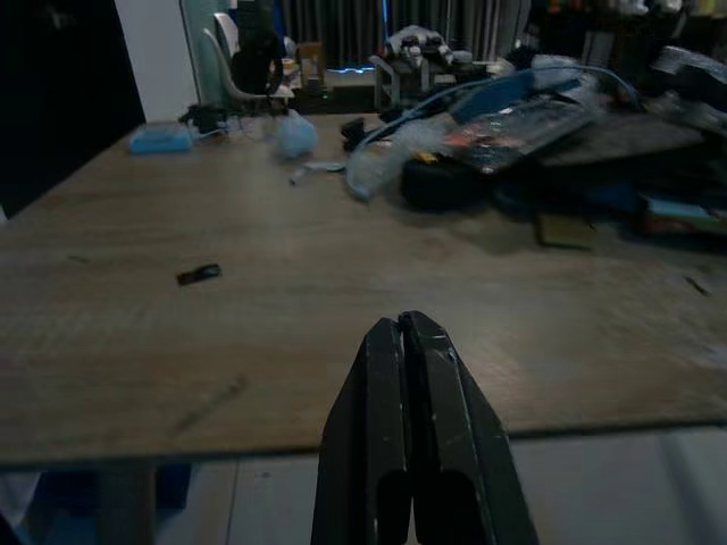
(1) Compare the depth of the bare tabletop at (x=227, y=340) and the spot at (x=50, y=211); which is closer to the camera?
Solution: The bare tabletop at (x=227, y=340)
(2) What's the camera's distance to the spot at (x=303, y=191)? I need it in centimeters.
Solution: 46.9 centimeters
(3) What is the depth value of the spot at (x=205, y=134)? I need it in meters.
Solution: 0.680 meters
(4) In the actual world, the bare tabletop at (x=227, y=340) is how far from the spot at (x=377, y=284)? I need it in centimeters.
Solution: 10.7 centimeters
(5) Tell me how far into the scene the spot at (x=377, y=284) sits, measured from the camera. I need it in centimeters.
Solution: 32.3 centimeters
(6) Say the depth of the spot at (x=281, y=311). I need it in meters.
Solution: 0.296 meters
